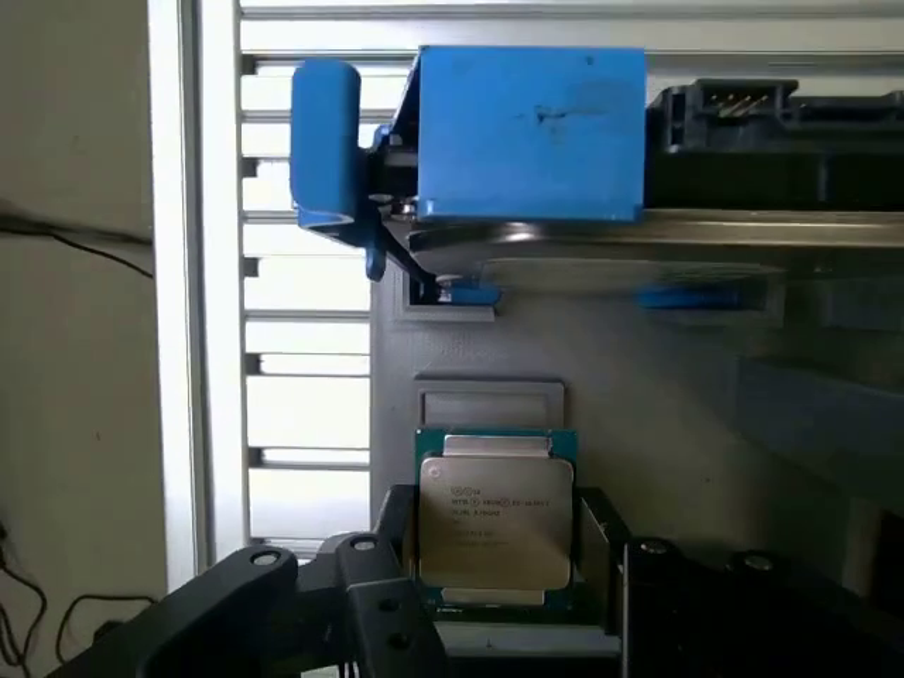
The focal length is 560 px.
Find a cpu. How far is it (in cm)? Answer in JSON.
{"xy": [493, 520], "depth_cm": 14.1}
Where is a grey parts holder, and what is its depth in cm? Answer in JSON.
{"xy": [664, 410], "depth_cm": 21.8}
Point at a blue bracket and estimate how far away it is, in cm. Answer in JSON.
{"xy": [531, 134], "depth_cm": 6.2}
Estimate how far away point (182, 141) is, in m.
0.22
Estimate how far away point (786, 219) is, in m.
0.07
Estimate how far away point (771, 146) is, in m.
0.07
